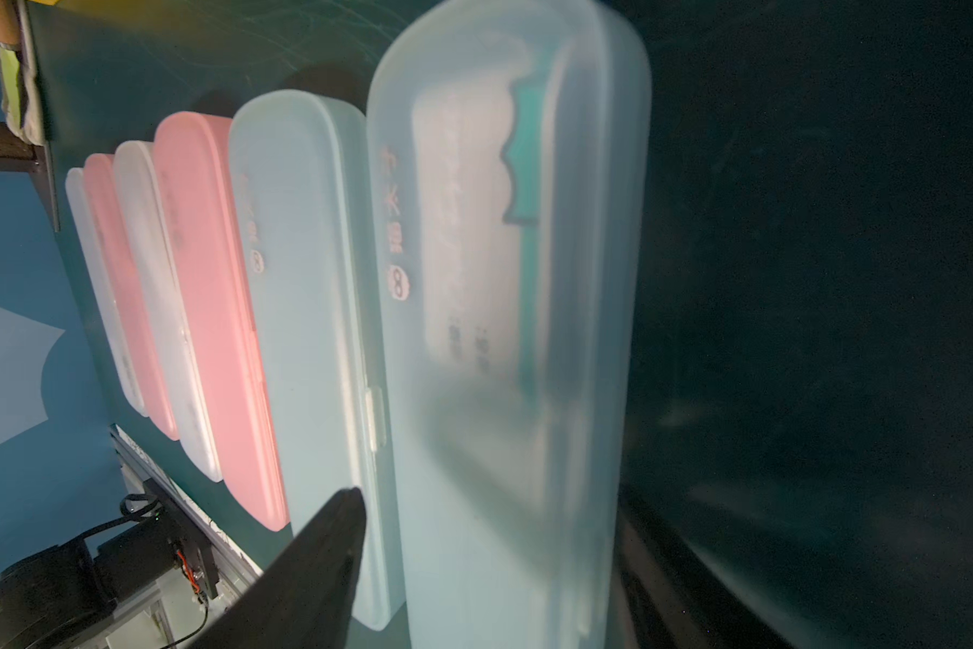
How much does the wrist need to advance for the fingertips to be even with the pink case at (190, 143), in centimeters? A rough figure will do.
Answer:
12 centimeters.
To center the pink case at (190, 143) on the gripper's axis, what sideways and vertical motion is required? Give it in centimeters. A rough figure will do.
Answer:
Left: 13 centimeters, up: 8 centimeters.
